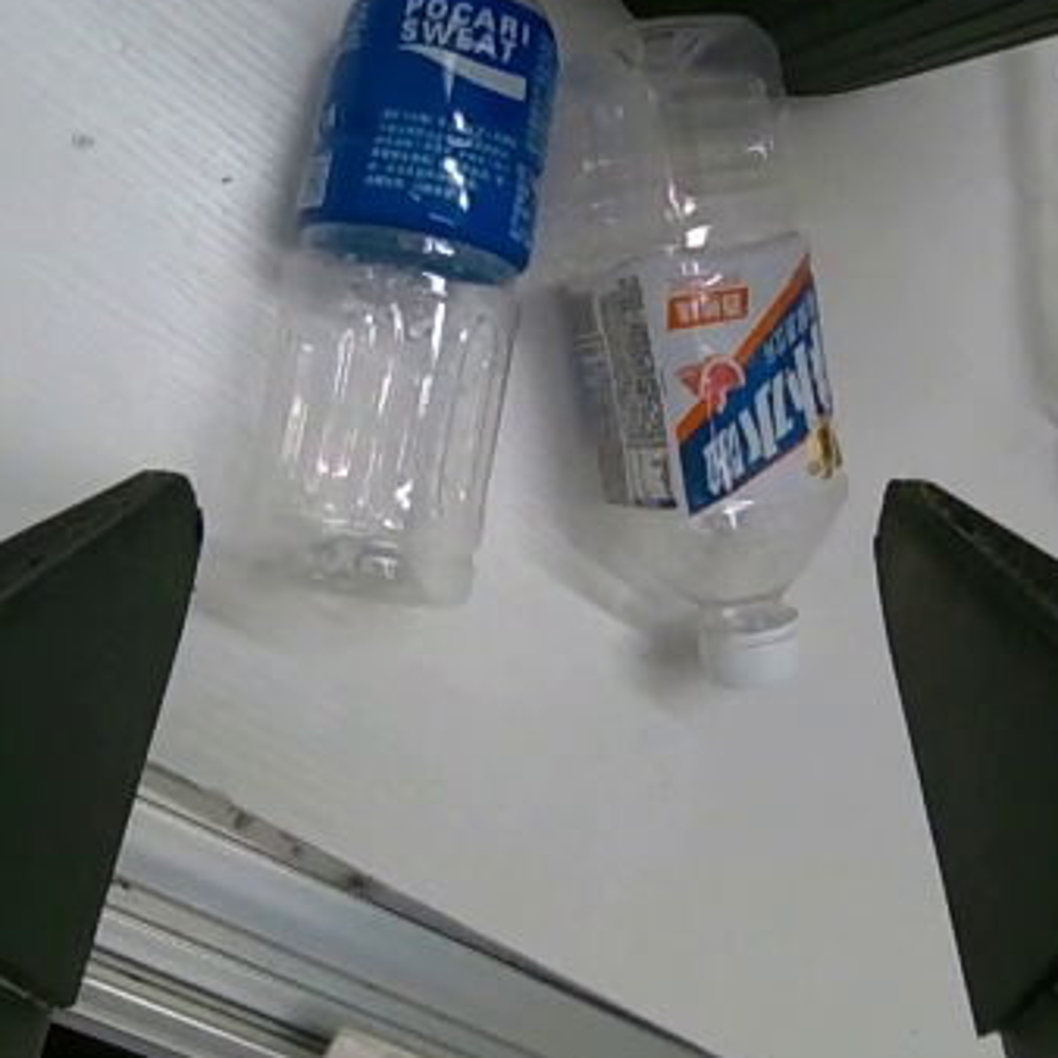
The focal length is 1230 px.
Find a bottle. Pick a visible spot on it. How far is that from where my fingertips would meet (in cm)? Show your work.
Where the fingertips would meet: at (529, 504), depth ≈ 14.9 cm
Bottle: at (386, 386), depth ≈ 34.0 cm
Forward = object depth - fingertip depth = 34.0 - 14.9 = 19.1 cm
Right of the fingertips ≈ -4.6 cm
Down from the fingertips ≈ -1.1 cm
Straight-line distance = √(forward² + right² + down²) = √(19.1² + (-4.6)² + (-1.1)²) = 19.7 cm
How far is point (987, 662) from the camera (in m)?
0.109
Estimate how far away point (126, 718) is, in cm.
12.9
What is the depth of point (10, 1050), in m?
0.104
